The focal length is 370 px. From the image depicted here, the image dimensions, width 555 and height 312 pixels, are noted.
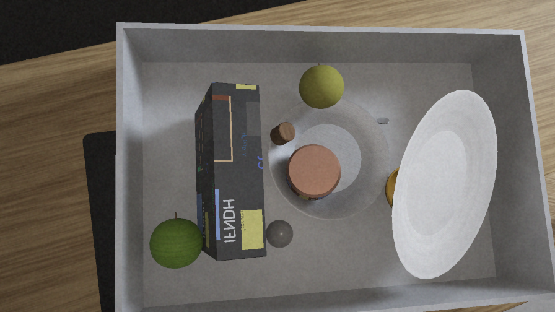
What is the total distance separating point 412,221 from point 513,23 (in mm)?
500

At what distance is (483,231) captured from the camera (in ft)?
2.109

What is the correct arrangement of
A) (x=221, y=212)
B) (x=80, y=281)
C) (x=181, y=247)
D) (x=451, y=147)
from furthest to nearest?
(x=80, y=281)
(x=451, y=147)
(x=181, y=247)
(x=221, y=212)

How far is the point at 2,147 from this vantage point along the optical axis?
559 millimetres

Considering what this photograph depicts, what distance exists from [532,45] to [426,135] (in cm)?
44.3

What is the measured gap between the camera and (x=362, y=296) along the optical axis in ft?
1.817

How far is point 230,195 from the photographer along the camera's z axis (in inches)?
17.01

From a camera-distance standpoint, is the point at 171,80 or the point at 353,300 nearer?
the point at 353,300

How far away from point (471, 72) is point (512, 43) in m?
0.102

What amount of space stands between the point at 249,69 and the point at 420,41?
27.7 cm

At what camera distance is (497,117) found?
620 mm

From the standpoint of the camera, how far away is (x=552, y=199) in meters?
0.659

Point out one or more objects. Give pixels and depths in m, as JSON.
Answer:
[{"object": "can", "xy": [313, 172], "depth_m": 0.564}, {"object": "ball", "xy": [279, 233], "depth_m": 0.552}, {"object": "plate", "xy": [445, 184], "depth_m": 0.513}, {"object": "cylinder", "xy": [282, 134], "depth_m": 0.562}]

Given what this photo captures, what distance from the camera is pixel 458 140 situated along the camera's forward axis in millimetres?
514

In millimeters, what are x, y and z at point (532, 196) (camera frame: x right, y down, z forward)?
(384, 61, 555)

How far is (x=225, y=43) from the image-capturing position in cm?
54.8

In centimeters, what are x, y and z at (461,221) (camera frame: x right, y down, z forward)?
(27.4, 9.7, 54.8)

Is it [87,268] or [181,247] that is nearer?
[181,247]
